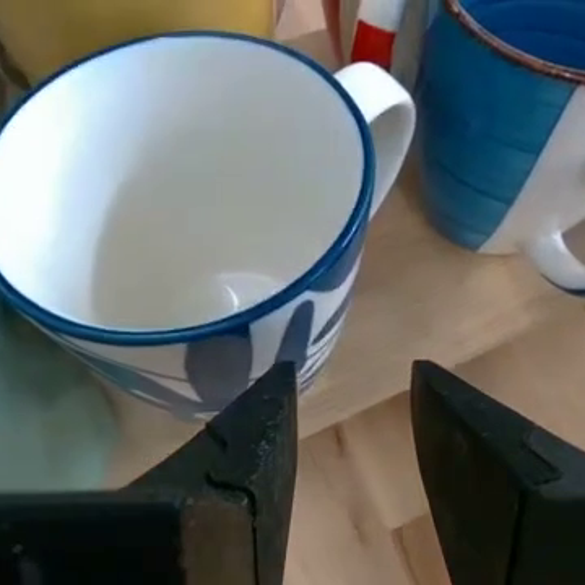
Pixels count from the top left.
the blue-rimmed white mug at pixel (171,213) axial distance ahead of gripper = 2.2 inches
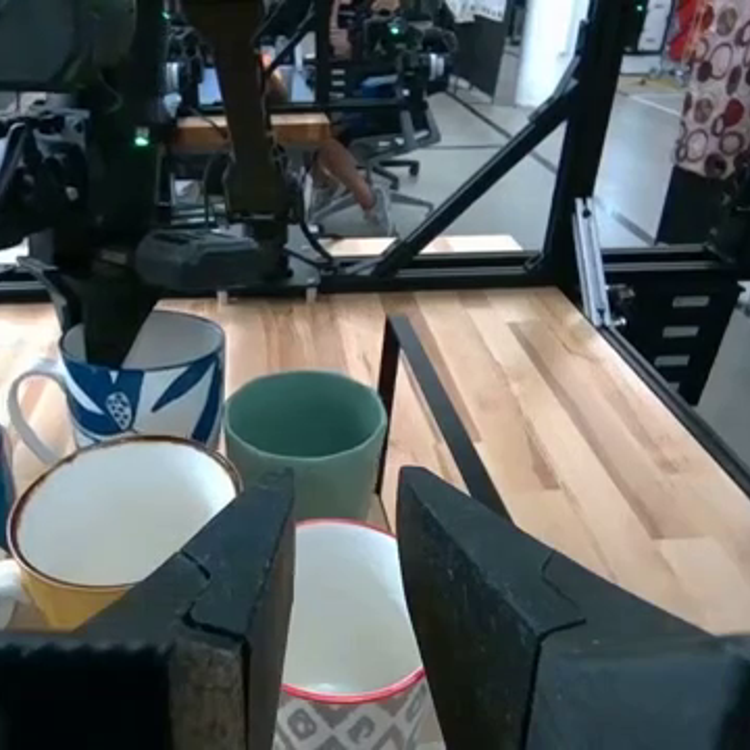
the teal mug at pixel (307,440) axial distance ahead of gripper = 11.0 inches
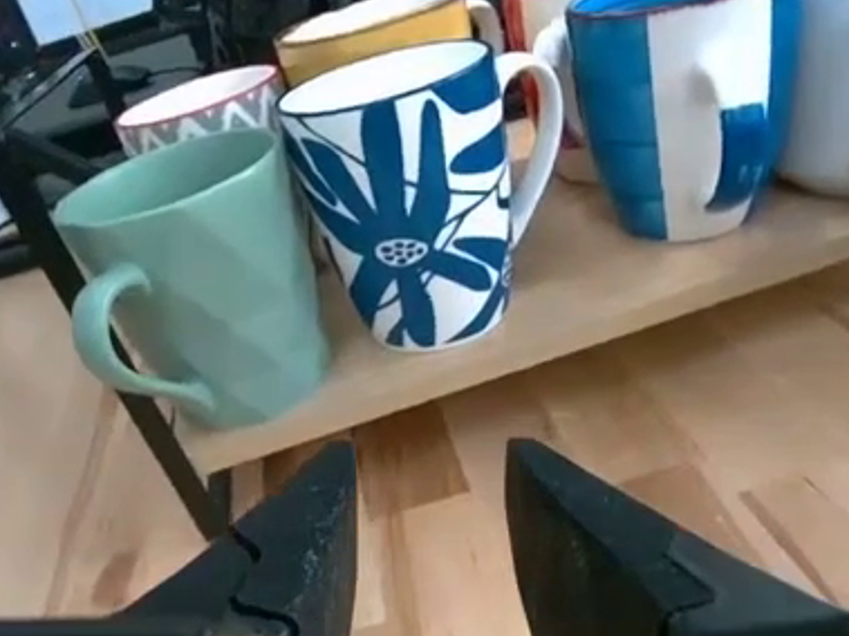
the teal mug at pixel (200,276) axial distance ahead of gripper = 5.7 inches
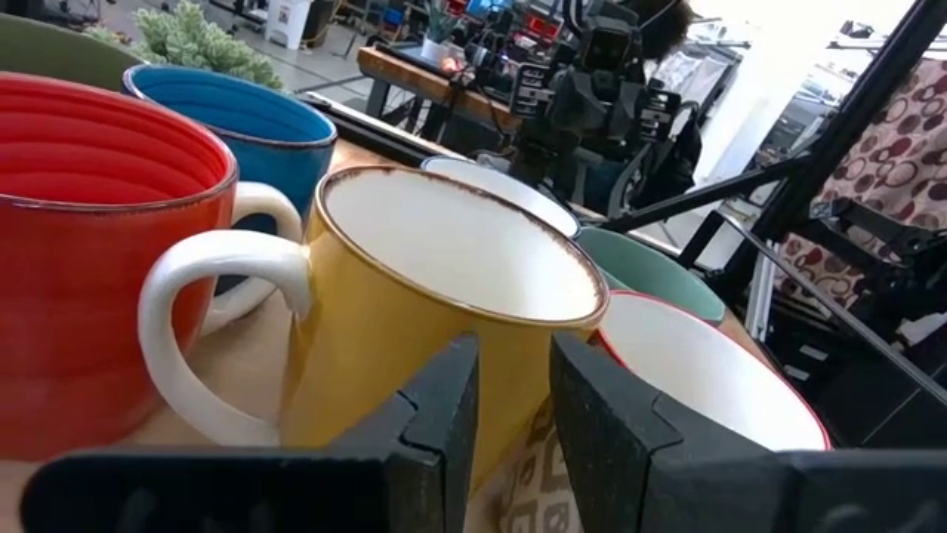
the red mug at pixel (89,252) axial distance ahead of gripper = 0.5 inches
